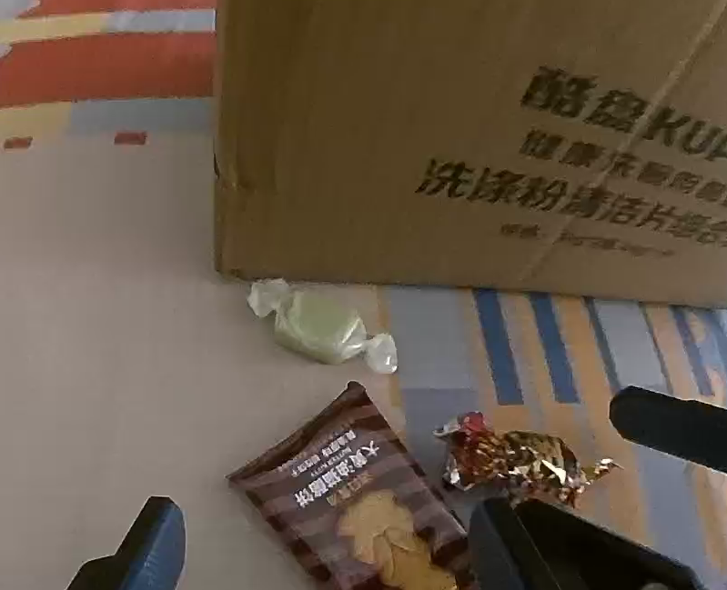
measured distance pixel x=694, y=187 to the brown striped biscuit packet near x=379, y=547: 13.8 cm.
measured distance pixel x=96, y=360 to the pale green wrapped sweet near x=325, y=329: 6.9 cm.
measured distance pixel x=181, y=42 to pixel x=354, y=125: 17.7 cm.
